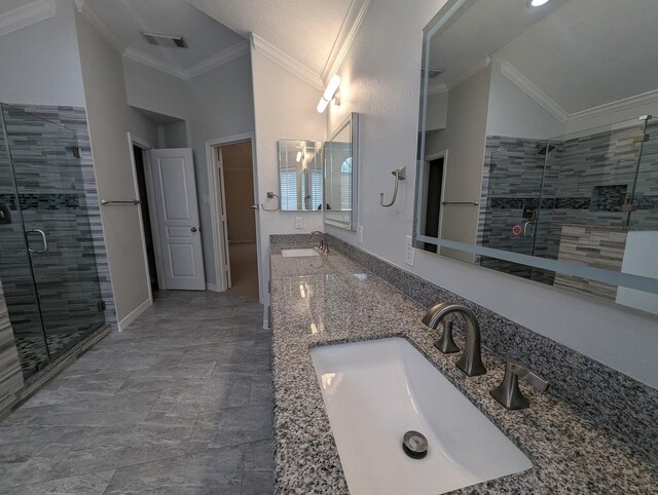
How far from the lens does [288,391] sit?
54 cm

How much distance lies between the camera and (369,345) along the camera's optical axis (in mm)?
768

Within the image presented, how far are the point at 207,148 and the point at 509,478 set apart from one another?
12.8ft

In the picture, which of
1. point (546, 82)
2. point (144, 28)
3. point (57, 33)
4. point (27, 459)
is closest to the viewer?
point (546, 82)

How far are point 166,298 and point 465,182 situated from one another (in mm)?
3818

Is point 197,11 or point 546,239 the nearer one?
point 546,239

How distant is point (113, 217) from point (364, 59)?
8.86 feet

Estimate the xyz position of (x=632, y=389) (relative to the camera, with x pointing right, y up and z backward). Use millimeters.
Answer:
(494, -232, -411)

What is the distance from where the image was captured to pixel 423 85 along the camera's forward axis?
0.96 metres

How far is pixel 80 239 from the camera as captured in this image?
7.66 feet

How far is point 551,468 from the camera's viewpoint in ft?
1.25

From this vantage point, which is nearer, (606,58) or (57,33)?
(606,58)

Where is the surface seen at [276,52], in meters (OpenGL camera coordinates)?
(-0.50, 1.82, -2.37)

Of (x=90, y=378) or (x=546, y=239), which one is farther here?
(x=90, y=378)

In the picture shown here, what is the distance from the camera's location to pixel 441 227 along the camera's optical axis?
2.94ft

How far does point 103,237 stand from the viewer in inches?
93.2

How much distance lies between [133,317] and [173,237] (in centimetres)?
124

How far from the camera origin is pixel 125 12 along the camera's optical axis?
225 cm

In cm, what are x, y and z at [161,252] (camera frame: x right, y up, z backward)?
(-242, -7, -366)

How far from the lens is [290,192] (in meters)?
2.62

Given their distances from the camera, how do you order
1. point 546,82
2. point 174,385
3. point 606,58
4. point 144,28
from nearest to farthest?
point 606,58 → point 546,82 → point 174,385 → point 144,28

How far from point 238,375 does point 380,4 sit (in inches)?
95.3

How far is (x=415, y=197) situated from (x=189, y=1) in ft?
8.33
